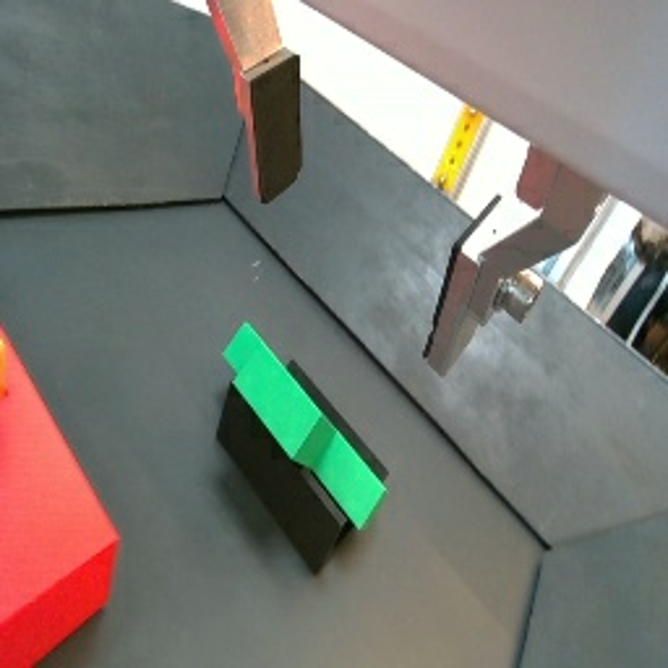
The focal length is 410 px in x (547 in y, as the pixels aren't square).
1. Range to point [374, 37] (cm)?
about 7.5 cm
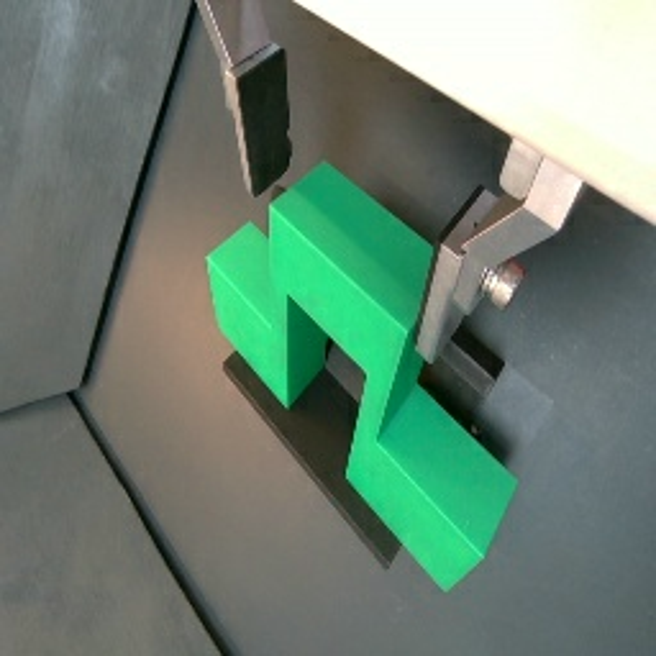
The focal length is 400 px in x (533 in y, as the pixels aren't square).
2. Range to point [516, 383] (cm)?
about 19.0 cm
